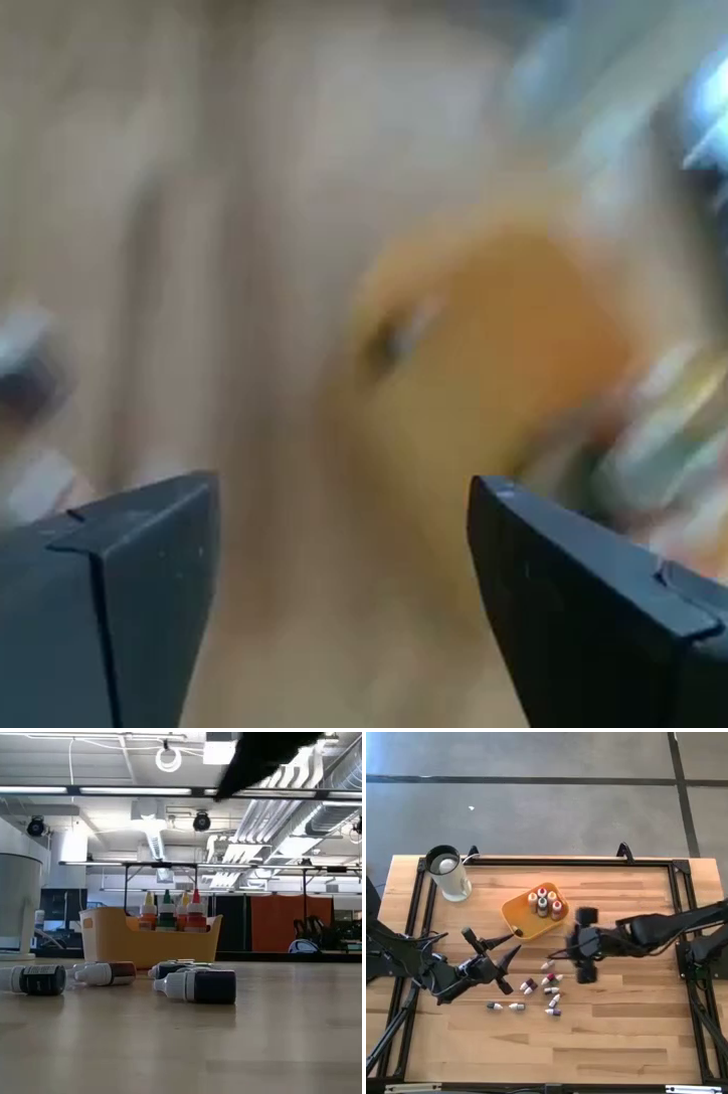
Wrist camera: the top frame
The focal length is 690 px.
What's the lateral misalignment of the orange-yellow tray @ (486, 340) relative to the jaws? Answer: Right 0.100 m
